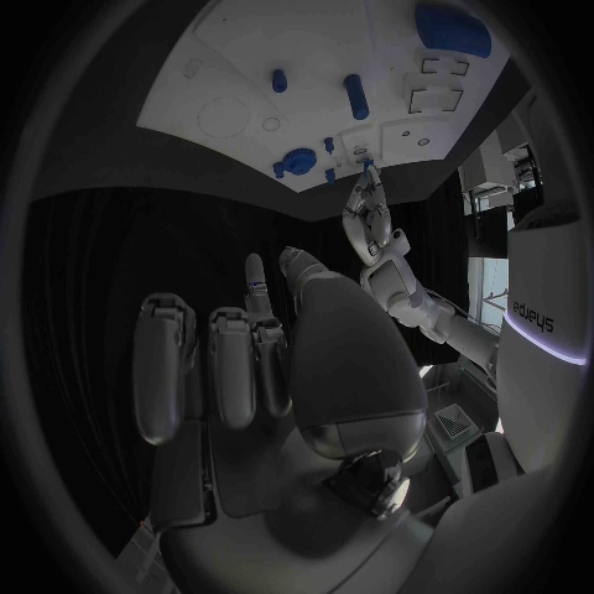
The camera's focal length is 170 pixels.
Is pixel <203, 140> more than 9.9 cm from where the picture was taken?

Yes

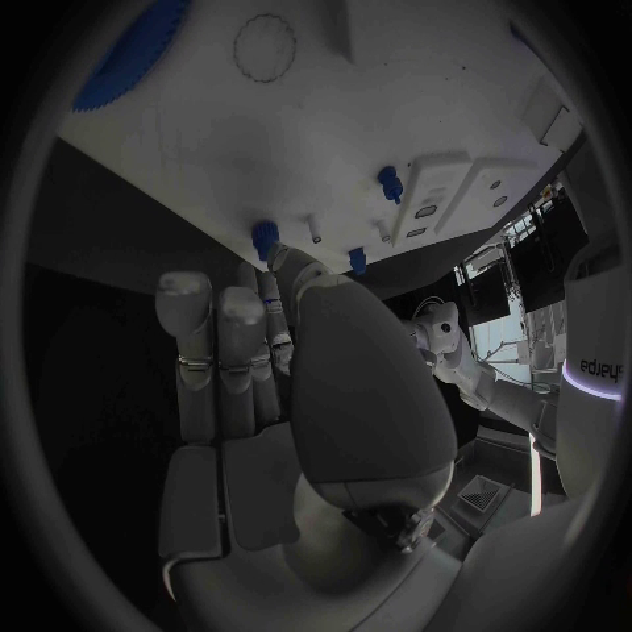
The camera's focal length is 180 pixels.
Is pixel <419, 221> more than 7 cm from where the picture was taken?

Yes

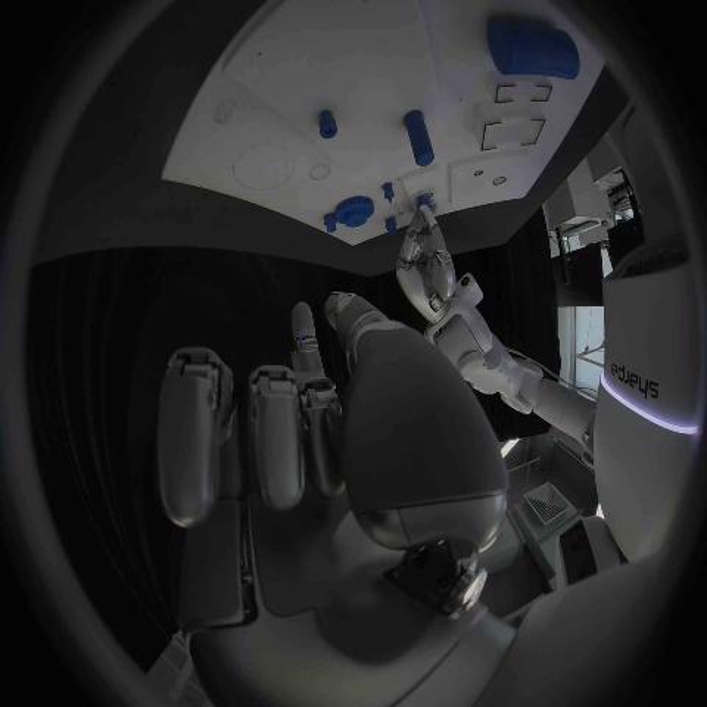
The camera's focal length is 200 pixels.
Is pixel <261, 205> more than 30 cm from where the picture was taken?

No

